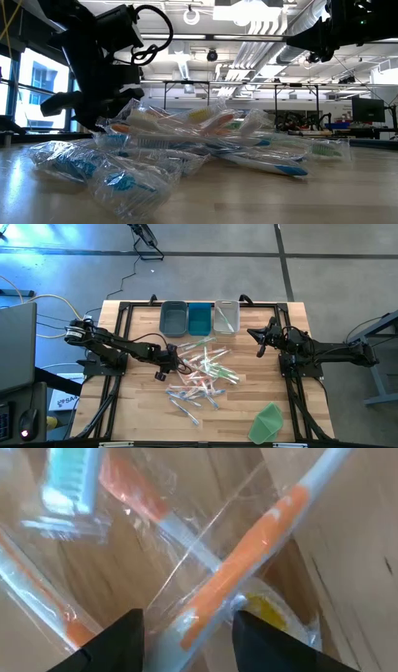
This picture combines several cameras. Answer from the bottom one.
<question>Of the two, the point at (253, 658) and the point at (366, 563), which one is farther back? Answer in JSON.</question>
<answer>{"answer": "point at (366, 563)"}</answer>
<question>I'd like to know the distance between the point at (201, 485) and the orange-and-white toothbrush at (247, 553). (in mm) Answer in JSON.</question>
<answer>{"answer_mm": 33}</answer>
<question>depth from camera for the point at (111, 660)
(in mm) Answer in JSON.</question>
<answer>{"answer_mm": 66}</answer>
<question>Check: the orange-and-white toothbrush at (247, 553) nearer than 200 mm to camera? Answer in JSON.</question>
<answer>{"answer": true}</answer>
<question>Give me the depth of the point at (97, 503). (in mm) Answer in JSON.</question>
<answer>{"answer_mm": 124}</answer>
